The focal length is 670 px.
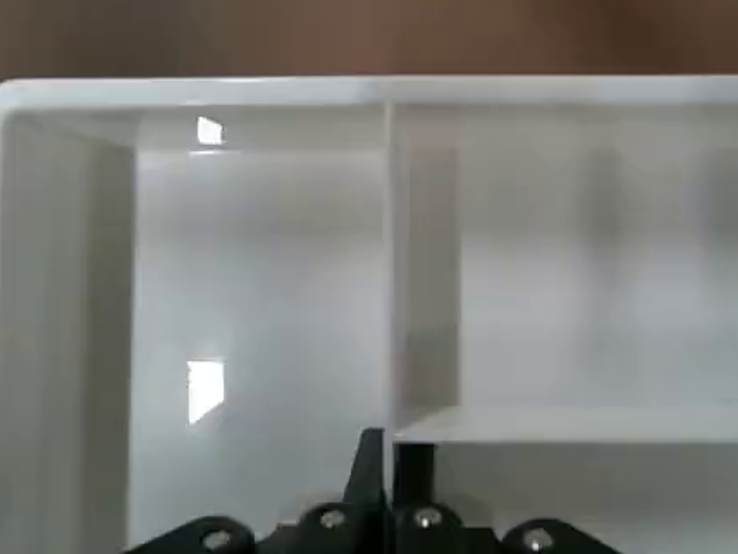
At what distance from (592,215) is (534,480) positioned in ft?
0.236

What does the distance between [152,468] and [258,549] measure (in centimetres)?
8.5

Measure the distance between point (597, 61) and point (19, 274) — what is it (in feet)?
0.932

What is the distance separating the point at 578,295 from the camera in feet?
0.573

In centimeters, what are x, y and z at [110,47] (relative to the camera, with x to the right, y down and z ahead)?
(-12.6, -11.3, 33.6)

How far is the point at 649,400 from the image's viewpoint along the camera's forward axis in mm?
171

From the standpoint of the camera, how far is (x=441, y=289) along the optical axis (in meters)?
0.177

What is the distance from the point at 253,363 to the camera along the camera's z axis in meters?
0.184

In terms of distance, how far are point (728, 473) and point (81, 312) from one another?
17.1 cm

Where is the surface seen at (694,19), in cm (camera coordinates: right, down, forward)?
(17.1, -13.5, 32.9)

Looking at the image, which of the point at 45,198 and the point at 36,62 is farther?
the point at 36,62

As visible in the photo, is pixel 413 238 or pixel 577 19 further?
pixel 577 19

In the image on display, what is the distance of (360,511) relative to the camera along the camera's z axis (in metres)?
0.117

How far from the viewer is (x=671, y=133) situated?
0.521ft

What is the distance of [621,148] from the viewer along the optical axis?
170 millimetres

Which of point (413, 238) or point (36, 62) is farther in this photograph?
point (36, 62)

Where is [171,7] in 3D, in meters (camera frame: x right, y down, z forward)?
(-0.098, -0.134, 0.337)

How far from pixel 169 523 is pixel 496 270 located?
10.8 cm

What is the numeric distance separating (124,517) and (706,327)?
0.160 metres

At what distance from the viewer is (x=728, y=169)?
169mm

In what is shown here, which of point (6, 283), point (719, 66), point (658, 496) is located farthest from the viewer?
point (719, 66)

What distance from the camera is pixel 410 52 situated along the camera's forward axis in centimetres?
33.2

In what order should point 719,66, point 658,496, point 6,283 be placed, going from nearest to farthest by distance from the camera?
point 6,283 → point 658,496 → point 719,66
